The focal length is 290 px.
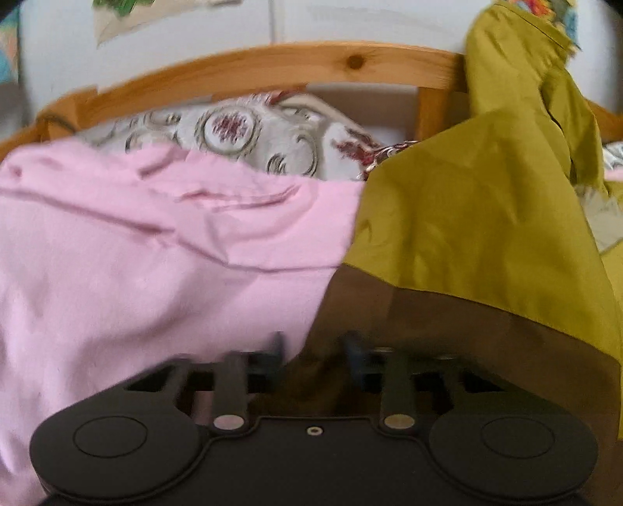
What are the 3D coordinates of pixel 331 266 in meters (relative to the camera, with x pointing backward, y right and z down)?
(-0.207, 0.012, -0.001)

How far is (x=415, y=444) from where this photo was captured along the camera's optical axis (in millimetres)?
51

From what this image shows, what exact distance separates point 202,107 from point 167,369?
279mm

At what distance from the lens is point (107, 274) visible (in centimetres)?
12.7

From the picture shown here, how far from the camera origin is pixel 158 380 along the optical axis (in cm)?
7.7

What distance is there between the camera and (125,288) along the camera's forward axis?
0.427 feet

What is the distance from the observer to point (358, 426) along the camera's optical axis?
5.9cm

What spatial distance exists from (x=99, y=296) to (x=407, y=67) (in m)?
0.373

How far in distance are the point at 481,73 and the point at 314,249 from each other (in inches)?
10.53

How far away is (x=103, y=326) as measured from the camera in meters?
0.116

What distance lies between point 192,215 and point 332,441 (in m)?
0.159

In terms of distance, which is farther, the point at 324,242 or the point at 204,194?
the point at 324,242

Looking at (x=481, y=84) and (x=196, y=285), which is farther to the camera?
(x=481, y=84)

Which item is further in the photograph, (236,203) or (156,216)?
(236,203)

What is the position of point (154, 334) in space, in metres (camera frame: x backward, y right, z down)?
(-0.134, -0.085, 0.035)

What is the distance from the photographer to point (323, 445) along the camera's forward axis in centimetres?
5.2

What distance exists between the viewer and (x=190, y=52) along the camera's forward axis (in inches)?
12.03

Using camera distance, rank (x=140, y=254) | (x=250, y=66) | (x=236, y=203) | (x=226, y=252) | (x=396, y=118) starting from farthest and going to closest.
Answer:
(x=396, y=118)
(x=250, y=66)
(x=236, y=203)
(x=226, y=252)
(x=140, y=254)

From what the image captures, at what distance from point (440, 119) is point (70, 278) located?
40.3 cm

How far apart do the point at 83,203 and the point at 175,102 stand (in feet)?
0.778

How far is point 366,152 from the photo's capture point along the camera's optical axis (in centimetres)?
29.8

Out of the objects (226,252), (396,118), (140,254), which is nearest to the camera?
(140,254)

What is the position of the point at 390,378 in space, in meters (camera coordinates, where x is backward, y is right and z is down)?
(-0.079, 0.022, 0.033)
